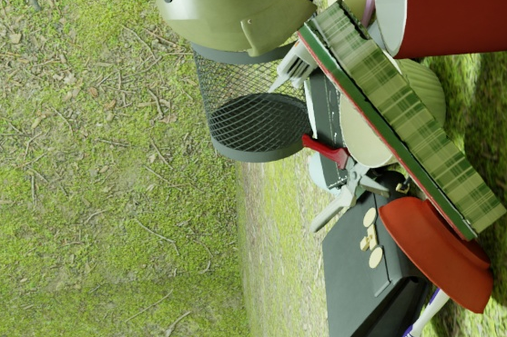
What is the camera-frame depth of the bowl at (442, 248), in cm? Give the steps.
Opposite edges: (382, 205), (489, 298)
Actual span across the view ≈ 12.1 cm
Apparent span = sqrt((489 - 382)^2 + (298 - 205)^2) = 142 px
Focal length ≈ 840 px
Distance from the camera = focal length * actual span / apparent span = 840 * 12.1 / 142 = 71.6 cm
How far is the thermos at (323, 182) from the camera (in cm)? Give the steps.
Opposite edges: (307, 160), (342, 187)
Actual span across the view ≈ 6.0 cm
Apparent span = sqrt((342 - 307)^2 + (187 - 160)^2) = 44 px
Distance from the camera = focal length * actual span / apparent span = 840 * 6.0 / 44 = 114.5 cm
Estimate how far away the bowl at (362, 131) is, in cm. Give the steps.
Opposite edges: (344, 145), (441, 84)
Actual span across the view ≈ 11.2 cm
Apparent span = sqrt((441 - 344)^2 + (145 - 84)^2) = 115 px
Distance from the camera = focal length * actual span / apparent span = 840 * 11.2 / 115 = 81.8 cm
